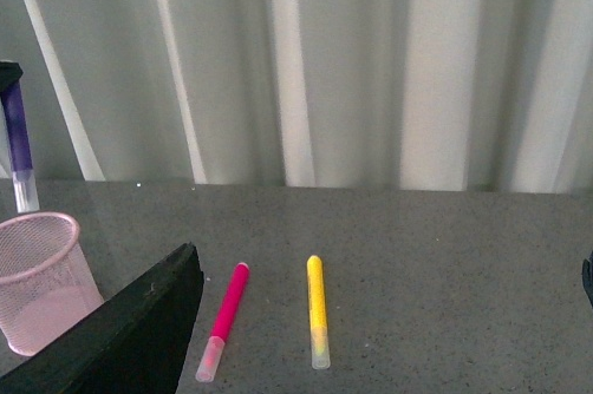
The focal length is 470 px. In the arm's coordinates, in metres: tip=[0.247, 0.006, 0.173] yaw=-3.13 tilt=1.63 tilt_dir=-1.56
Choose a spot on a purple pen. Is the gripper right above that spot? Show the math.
Purple pen: at (23, 175)
Going straight down, the gripper lands: below the picture
Error right in the picture: about -0.270 m
Error up in the picture: about 0.241 m
Picture right, in the arm's axes = (cos(yaw), sin(yaw)) = (cos(-3.13), sin(-3.13)) = (-1.000, -0.012)
Picture up, in the arm's axes = (-sin(yaw), cos(yaw)) = (0.012, -1.000)
Move = error right * picture right + error up * picture up = -0.270 * (-1.000, -0.012) + 0.241 * (0.012, -1.000) = (0.273, -0.238) m
Goal = tip + move = (0.247, 0.006) + (0.273, -0.238) = (0.520, -0.232) m
Distance to move = sqrt(0.273^2 + (-0.238)^2) = 0.362 m
Lined up (within 0.02 m)? 0.362 >= 0.02, so no
